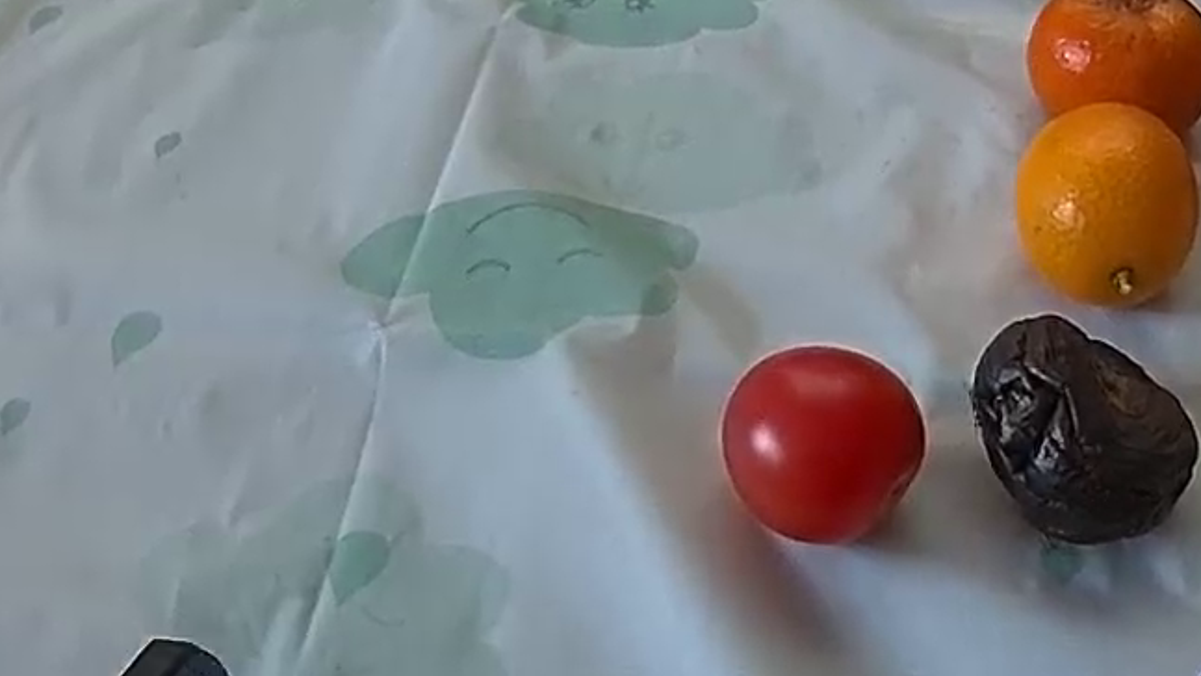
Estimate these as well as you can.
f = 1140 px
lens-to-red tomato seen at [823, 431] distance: 16.6cm.
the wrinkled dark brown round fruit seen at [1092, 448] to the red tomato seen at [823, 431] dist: 4.0cm.
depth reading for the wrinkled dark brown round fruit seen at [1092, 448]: 15.9cm.
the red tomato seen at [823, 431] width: 3.1cm.
